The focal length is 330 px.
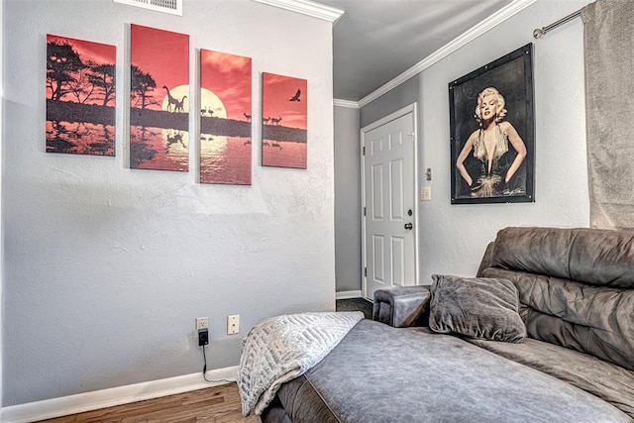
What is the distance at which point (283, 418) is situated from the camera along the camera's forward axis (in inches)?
43.6

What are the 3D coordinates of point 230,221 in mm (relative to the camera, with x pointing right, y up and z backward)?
(-532, -61, -2002)

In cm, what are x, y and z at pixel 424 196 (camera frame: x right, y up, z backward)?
(99, 14, -300)

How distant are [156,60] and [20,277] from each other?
131 centimetres

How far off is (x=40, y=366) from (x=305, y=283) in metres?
1.45

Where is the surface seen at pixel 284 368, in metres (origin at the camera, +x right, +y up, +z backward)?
(-0.11, -0.54, -1.12)

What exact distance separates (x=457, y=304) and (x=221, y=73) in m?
1.83

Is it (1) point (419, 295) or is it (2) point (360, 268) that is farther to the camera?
(2) point (360, 268)

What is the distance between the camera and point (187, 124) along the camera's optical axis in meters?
1.89

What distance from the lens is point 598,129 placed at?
1708 mm

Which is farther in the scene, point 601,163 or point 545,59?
point 545,59

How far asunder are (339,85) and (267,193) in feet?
6.38

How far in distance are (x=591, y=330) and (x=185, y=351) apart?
1991 mm

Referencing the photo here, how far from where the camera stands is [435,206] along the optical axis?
2.88 metres

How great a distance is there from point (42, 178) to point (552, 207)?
2.81m

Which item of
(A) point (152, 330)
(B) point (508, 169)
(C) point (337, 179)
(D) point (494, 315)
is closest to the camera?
(D) point (494, 315)

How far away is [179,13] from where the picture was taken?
1887mm

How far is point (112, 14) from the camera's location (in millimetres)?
1751

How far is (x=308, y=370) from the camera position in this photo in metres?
1.10

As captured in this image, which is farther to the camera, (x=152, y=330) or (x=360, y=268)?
(x=360, y=268)

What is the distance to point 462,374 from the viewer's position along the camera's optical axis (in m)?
1.05

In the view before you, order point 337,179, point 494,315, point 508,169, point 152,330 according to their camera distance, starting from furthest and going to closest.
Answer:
1. point 337,179
2. point 508,169
3. point 152,330
4. point 494,315

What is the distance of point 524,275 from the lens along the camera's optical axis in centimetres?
167
